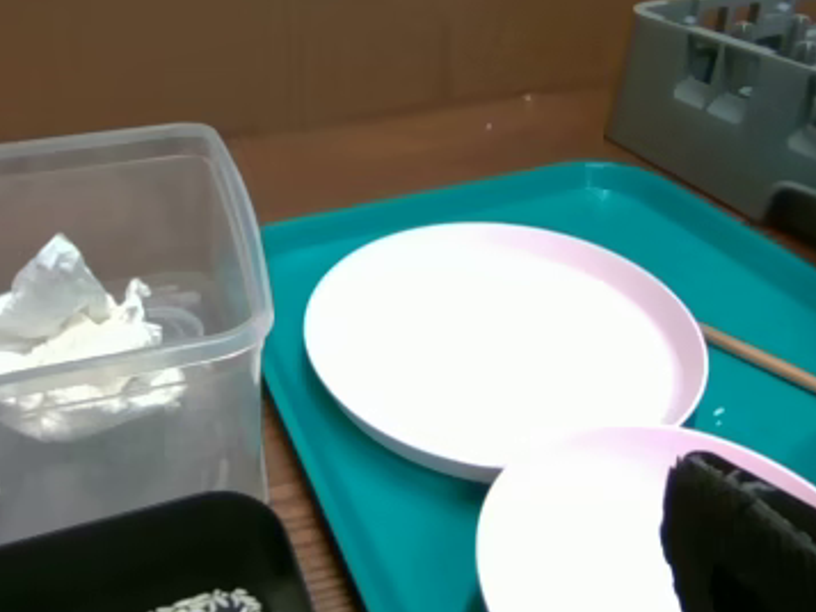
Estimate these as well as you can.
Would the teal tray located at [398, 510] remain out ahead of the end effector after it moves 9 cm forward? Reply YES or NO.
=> YES
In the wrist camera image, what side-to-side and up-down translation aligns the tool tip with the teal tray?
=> right 3.4 cm and down 15.8 cm
